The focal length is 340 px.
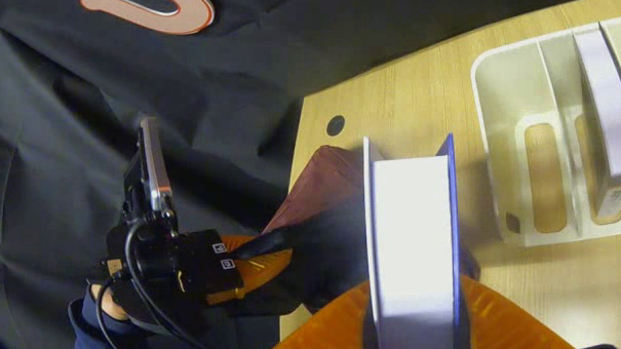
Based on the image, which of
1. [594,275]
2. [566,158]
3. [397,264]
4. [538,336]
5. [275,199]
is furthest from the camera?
[275,199]

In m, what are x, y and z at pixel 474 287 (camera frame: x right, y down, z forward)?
(0.065, 0.056, 0.120)

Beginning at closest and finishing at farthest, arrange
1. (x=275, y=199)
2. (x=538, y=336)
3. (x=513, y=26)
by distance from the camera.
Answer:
(x=538, y=336) < (x=513, y=26) < (x=275, y=199)

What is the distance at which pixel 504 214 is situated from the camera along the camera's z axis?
32.6 cm

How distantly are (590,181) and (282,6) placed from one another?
555 mm

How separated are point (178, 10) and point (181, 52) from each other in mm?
200

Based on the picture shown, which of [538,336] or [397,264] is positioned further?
[397,264]

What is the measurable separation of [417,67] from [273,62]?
0.310 meters

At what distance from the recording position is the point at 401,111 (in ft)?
2.064

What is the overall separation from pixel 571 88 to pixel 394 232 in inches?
15.63

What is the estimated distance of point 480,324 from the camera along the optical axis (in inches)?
3.68

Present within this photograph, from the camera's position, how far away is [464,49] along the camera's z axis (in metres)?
0.550

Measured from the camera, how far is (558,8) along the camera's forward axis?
0.406 meters

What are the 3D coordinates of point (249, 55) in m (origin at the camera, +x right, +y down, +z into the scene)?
(-0.142, -0.278, 0.665)

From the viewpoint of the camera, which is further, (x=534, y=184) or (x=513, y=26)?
(x=513, y=26)

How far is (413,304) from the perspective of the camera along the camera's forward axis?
11.8cm

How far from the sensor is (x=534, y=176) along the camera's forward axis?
1.294ft

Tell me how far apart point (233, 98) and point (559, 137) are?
31.22 inches

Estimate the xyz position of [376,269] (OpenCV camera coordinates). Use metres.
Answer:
(0.024, 0.043, 0.126)

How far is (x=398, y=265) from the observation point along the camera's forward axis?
123mm

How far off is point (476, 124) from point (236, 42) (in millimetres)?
493

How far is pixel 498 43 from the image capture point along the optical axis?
1.630 ft

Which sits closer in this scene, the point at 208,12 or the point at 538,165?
the point at 538,165
